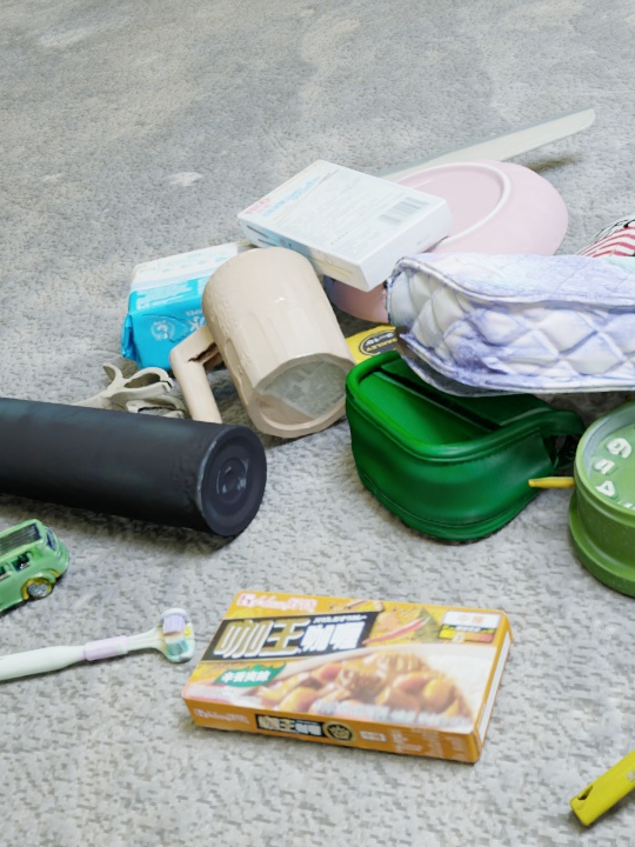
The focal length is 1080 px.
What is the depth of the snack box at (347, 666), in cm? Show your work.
Opposite edges: (205, 649), (497, 689)
Actual size: about 14.9 cm
Apparent size = sqrt((497 - 205)^2 + (689 - 649)^2) = 295 px
Distance = focal length * actual size / apparent size = 1080 * 14.9 / 295 = 54.5 cm
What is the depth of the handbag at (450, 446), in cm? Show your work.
Opposite edges: (345, 384), (571, 457)
Actual size: about 14.5 cm
Apparent size = sqrt((571 - 345)^2 + (457 - 384)^2) = 237 px
Distance = focal length * actual size / apparent size = 1080 * 14.5 / 237 = 66.1 cm
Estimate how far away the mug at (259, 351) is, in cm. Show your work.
Opposite edges: (264, 247), (265, 435)
Actual size: about 12.6 cm
Apparent size = sqrt((265 - 264)^2 + (435 - 247)^2) = 188 px
Distance = focal length * actual size / apparent size = 1080 * 12.6 / 188 = 72.4 cm
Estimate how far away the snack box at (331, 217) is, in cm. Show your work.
Opposite edges: (238, 216), (451, 228)
Actual size: about 15.5 cm
Apparent size = sqrt((451 - 238)^2 + (228 - 216)^2) = 213 px
Distance = focal length * actual size / apparent size = 1080 * 15.5 / 213 = 78.6 cm
